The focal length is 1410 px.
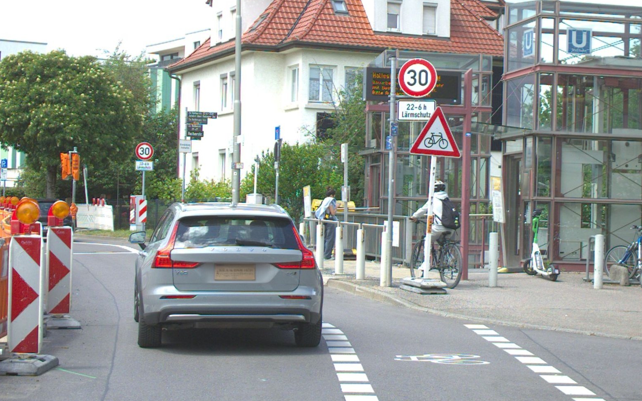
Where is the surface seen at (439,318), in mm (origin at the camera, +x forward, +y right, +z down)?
(18273, 1540, 1523)

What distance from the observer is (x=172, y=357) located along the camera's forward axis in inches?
530

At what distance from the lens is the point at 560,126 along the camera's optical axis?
1005 inches

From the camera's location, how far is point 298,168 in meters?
44.5

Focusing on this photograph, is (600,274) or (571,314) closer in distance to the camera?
(571,314)

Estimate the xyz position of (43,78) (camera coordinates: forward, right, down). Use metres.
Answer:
(56.34, -11.06, -4.83)

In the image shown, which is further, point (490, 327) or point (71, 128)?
point (71, 128)

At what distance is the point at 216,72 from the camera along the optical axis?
61605mm

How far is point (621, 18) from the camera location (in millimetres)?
25763

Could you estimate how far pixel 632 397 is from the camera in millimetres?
11412

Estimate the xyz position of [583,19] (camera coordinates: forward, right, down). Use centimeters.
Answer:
(2557, 477, -328)

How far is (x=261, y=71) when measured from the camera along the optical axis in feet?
184

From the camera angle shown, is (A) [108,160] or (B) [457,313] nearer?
(B) [457,313]

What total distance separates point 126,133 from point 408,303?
38524mm

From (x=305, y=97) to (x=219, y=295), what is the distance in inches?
1690

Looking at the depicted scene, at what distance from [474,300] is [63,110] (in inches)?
1466

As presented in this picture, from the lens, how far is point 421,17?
186 ft

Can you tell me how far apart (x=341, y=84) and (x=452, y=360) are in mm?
41814

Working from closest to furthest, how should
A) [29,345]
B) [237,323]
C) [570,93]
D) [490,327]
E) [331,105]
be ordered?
[29,345]
[237,323]
[490,327]
[570,93]
[331,105]

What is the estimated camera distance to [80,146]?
55.4 metres

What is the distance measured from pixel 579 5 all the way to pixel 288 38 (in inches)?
1220

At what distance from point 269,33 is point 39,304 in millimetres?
44016

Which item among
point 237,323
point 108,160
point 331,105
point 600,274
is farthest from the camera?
point 108,160
